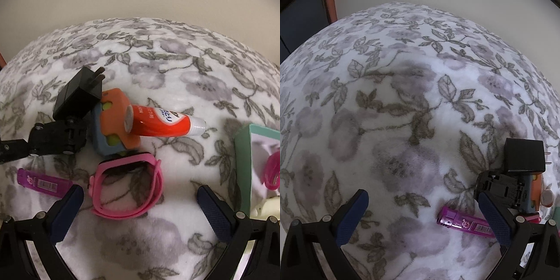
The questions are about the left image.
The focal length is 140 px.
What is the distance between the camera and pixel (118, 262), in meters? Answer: 0.083 m
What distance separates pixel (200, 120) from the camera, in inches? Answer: 4.7 in
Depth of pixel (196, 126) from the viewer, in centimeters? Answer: 11.6 cm
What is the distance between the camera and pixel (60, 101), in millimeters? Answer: 118 mm
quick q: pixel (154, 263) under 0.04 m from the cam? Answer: Nope
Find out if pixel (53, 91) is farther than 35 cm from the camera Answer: Nope
